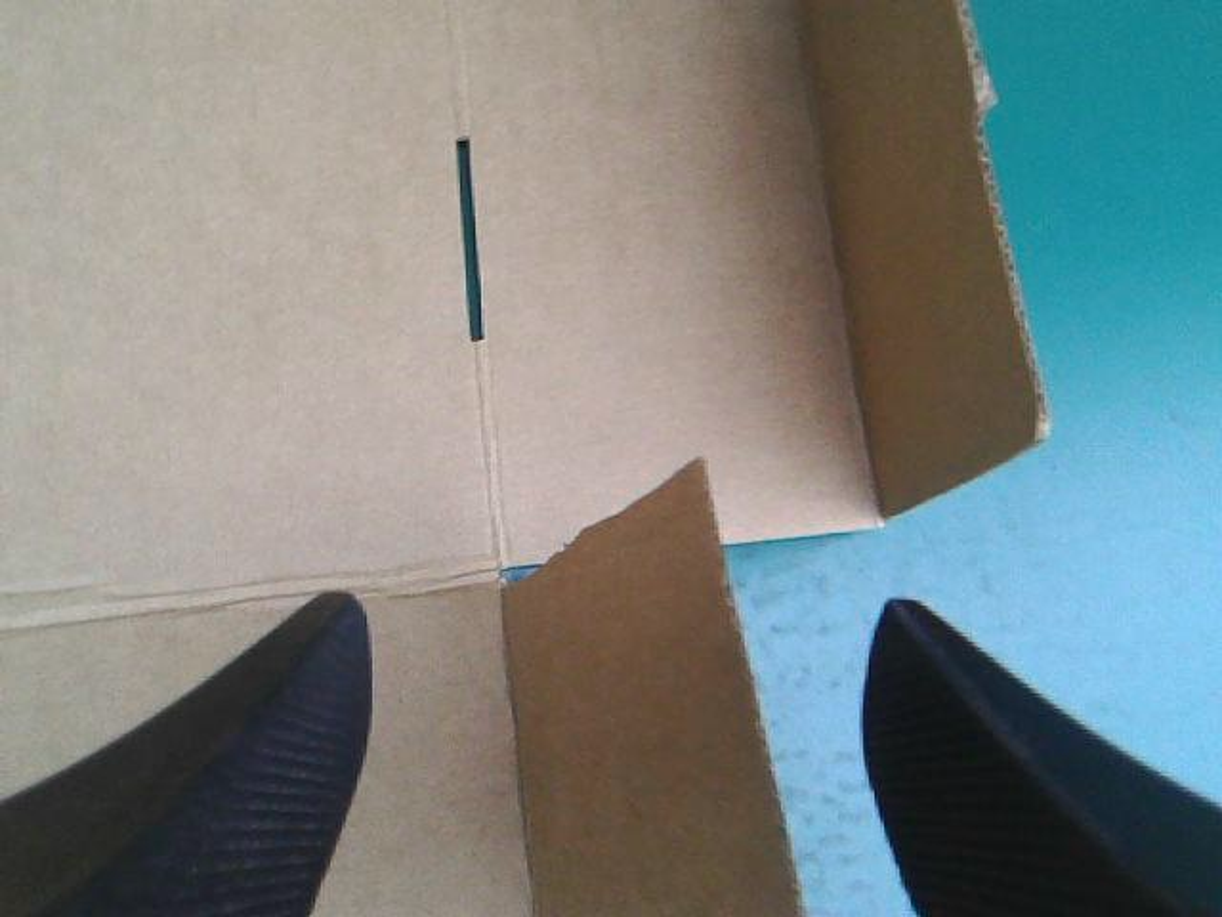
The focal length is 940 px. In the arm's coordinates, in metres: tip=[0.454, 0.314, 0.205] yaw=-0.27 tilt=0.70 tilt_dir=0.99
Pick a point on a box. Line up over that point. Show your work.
Box: at (707, 220)
Going straight down, the gripper lands at: (490, 679)
Error right in the picture ≈ 0.055 m
Error up in the picture ≈ 0.130 m
Picture right, in the arm's axes = (cos(yaw), sin(yaw)) = (cos(-0.27), sin(-0.27)) = (0.964, -0.267)
Picture up, in the arm's axes = (-sin(yaw), cos(yaw)) = (0.267, 0.964)
Move = error right × picture right + error up × picture up = 0.055 × (0.964, -0.267) + 0.130 × (0.267, 0.964) = (0.088, 0.111) m
Goal = tip + move = (0.454, 0.314) + (0.088, 0.111) = (0.542, 0.425) m
Length of the move = √(0.088² + 0.111²) = 0.142 m
Lined up to begin with (within 0.02 m)? 0.142 ≥ 0.02, so no
